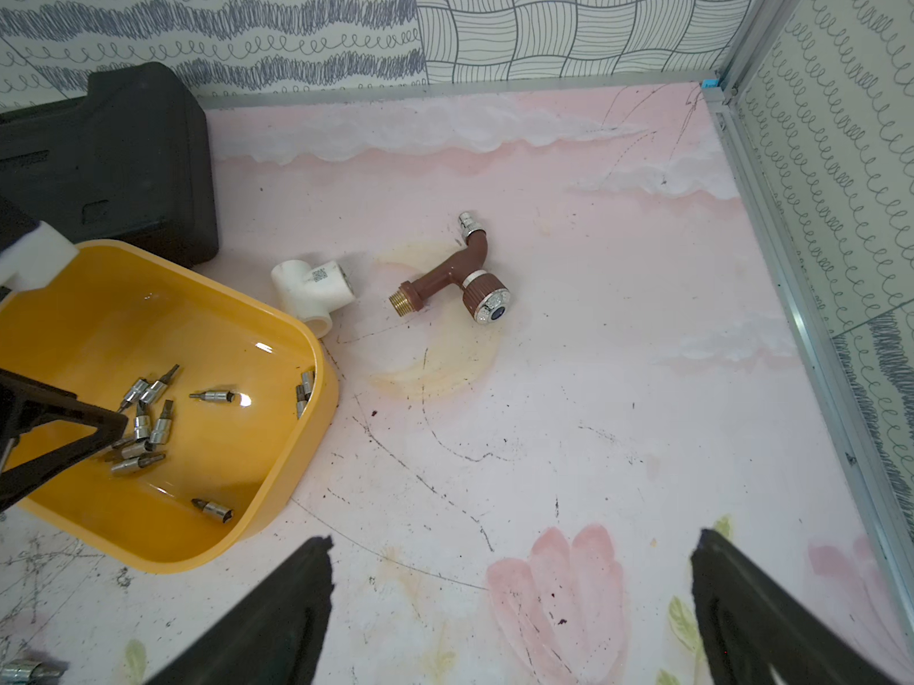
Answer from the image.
the brown tap seen at <462, 269> side relative to gripper (left/right):
Left
L/R offset to the white pipe fitting seen at <313, 291>:
166 mm to the left
